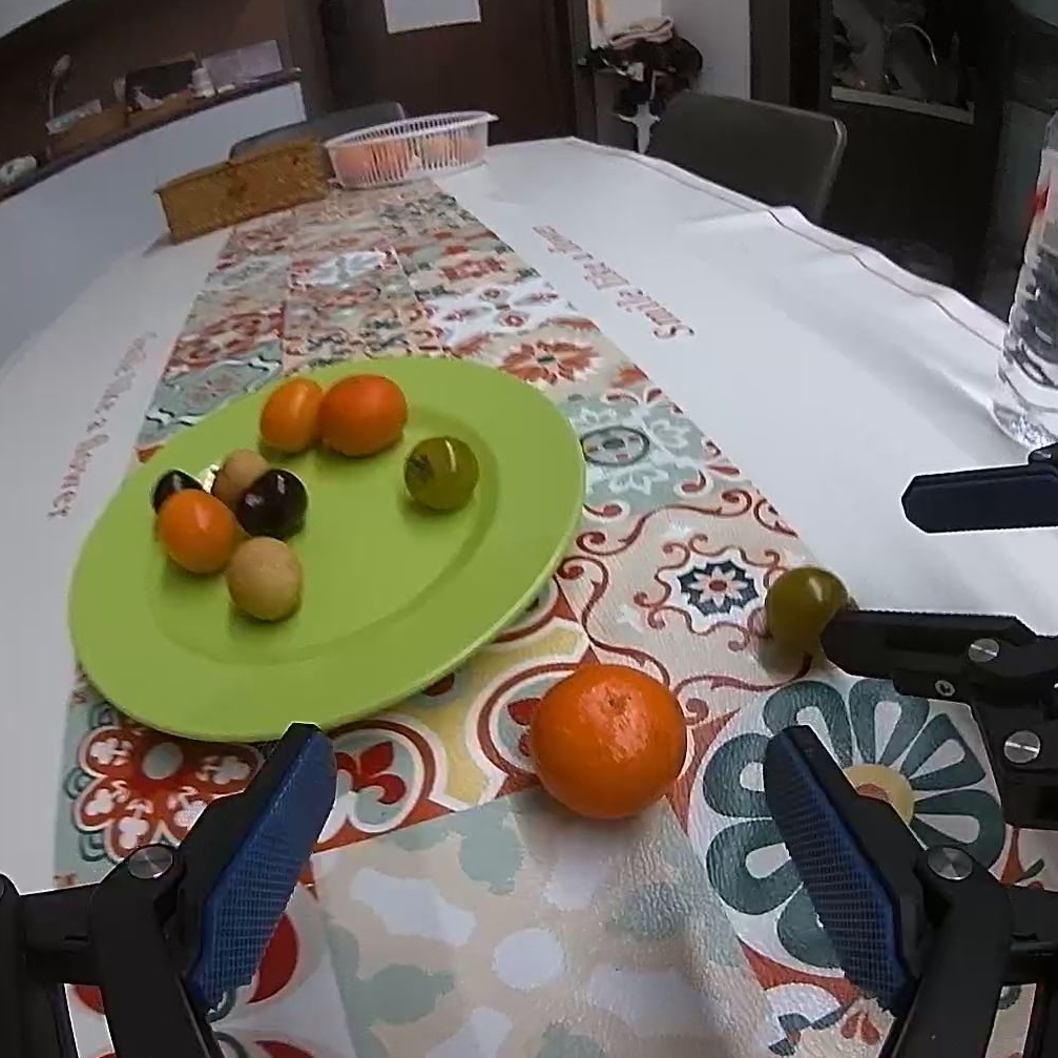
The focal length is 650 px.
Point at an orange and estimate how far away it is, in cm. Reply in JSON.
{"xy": [606, 735], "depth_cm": 14.6}
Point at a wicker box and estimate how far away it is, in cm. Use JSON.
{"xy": [285, 175], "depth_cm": 75.8}
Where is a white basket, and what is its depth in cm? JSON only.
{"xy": [378, 157], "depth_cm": 74.6}
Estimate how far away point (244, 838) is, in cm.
7.9
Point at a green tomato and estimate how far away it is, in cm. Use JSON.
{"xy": [442, 470], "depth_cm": 23.5}
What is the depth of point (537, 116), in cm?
197.6
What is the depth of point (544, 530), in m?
0.217
